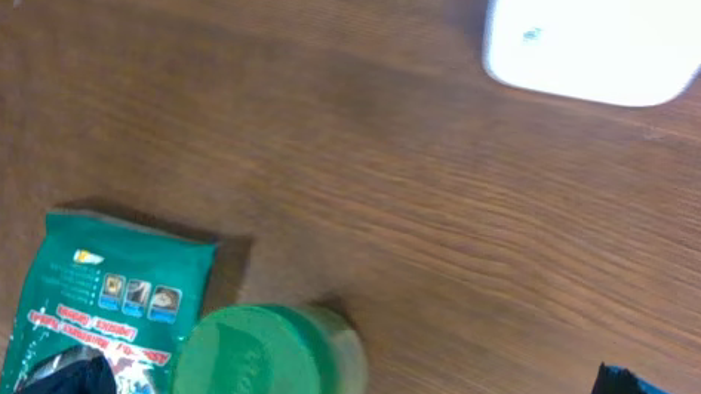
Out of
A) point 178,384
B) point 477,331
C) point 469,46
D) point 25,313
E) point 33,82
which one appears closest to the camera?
point 178,384

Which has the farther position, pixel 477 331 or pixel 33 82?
pixel 33 82

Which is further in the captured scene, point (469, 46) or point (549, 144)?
point (469, 46)

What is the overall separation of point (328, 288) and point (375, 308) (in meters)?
0.03

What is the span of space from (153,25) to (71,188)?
13.0 centimetres

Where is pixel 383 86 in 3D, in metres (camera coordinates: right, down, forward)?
(0.019, -0.066, 0.291)

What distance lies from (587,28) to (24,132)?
37.7 centimetres

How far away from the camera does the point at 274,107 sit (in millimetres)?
306

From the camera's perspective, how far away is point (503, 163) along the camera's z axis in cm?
26.3

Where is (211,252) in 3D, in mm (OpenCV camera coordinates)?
(-81, 32, 276)

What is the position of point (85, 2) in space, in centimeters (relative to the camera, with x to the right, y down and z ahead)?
(-20.4, -15.0, 36.9)

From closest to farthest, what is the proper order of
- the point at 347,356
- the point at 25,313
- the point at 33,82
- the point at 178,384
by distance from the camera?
the point at 178,384 < the point at 347,356 < the point at 25,313 < the point at 33,82

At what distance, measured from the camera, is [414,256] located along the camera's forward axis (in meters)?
0.26

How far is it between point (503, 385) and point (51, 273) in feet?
0.91

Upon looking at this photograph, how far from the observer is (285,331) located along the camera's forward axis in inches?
7.28

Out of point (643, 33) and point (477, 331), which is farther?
point (477, 331)

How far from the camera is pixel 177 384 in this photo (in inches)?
7.63

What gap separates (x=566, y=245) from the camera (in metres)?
0.25

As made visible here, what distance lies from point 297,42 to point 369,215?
0.410 feet

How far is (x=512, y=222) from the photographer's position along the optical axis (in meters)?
0.26

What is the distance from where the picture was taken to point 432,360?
249 millimetres

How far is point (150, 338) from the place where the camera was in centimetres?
26.5

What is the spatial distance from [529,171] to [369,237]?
9.3cm
